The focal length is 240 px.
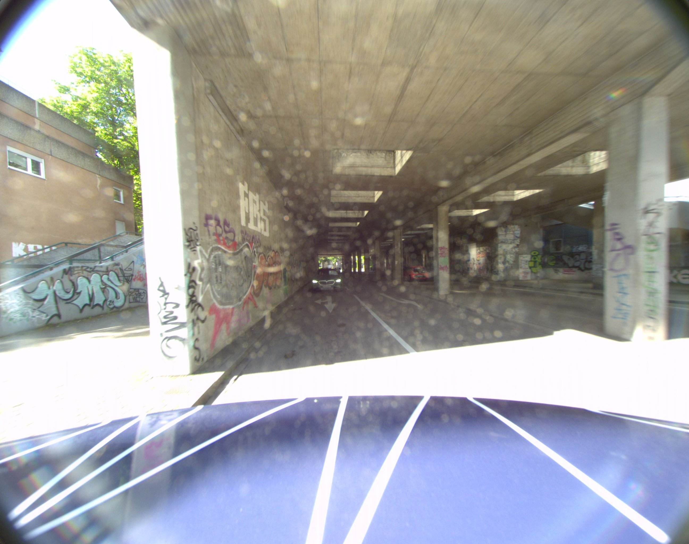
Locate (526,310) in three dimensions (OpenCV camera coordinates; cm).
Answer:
(618, 121, 826)

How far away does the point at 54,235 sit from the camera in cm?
1533

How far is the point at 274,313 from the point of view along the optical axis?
8.91 metres

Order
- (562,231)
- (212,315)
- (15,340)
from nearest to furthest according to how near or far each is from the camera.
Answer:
(212,315)
(15,340)
(562,231)

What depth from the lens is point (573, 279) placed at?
16.7 m

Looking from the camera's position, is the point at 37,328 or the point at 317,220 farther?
the point at 317,220

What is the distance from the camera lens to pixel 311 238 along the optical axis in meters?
27.7

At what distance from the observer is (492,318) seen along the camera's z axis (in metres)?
6.87

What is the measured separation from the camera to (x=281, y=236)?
1116cm

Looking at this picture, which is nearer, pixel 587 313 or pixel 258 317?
pixel 258 317

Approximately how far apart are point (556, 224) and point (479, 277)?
6.50 meters

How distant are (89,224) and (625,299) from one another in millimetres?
27433

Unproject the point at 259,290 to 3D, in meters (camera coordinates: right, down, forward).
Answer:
(-2.60, 0.47, 7.24)

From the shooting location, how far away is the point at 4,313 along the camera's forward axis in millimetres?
5562

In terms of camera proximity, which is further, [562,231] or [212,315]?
[562,231]

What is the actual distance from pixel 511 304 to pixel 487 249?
12.4 meters

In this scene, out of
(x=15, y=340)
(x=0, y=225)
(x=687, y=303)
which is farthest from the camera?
(x=0, y=225)

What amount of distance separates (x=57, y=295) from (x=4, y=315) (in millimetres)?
1170

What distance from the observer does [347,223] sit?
19.4 m

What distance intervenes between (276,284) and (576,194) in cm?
1485

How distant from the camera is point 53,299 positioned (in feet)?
21.3

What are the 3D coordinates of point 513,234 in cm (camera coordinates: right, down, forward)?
(1290, -313, 1866)

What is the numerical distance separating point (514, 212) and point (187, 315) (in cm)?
1847
